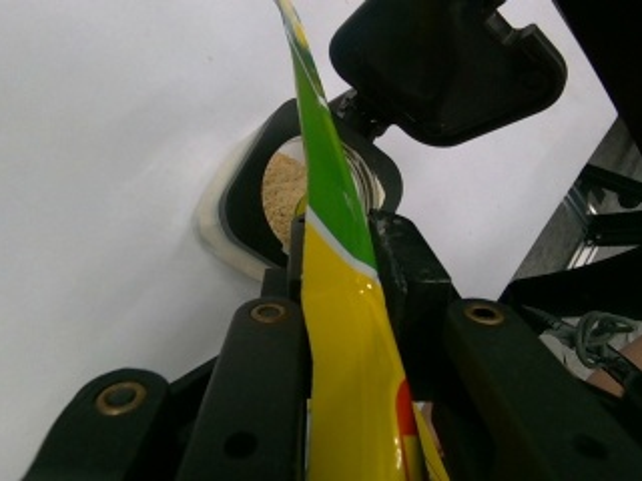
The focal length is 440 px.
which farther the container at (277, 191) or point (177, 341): point (177, 341)
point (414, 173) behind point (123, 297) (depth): 9.0cm
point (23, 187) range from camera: 21.1cm
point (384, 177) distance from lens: 20.9cm
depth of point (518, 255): 36.6cm
